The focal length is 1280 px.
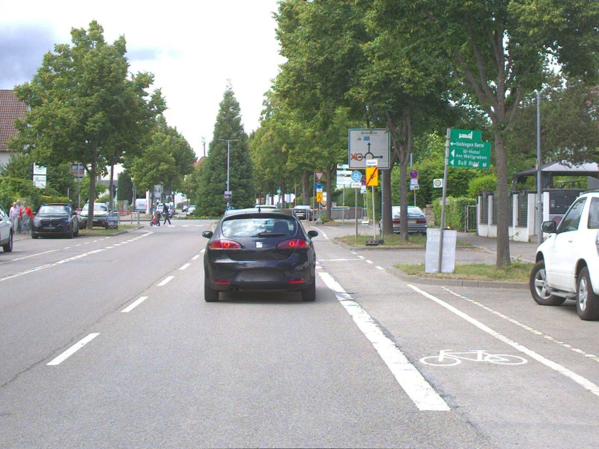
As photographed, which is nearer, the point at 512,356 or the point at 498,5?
the point at 512,356

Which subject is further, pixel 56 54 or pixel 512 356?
pixel 56 54

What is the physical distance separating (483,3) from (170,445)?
17.4 meters

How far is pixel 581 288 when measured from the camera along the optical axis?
17.1 metres

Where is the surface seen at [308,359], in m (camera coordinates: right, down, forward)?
(0.09, 1.32, 12.69)

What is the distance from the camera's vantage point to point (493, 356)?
12.9m

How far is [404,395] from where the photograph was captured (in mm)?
10296

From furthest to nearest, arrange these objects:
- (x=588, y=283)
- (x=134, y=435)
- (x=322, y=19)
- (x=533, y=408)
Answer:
1. (x=322, y=19)
2. (x=588, y=283)
3. (x=533, y=408)
4. (x=134, y=435)

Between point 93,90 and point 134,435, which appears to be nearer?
point 134,435

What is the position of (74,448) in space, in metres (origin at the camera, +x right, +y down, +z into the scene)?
(-1.40, 1.39, 8.01)

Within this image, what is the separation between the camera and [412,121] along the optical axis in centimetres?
4606

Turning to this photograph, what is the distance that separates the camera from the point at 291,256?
61.9 ft

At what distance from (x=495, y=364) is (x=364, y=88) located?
30.9 meters

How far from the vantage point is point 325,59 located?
140 feet

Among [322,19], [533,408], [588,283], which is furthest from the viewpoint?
[322,19]

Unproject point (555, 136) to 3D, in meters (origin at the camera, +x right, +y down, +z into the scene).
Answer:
(8.18, -2.78, 40.99)

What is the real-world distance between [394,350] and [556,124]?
2864 cm

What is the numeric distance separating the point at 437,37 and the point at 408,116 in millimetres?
16867

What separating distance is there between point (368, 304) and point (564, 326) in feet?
14.0

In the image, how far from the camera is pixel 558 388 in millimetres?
10539

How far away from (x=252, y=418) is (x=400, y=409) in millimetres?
1200

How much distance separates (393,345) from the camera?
1377cm

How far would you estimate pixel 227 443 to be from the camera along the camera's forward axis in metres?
8.16
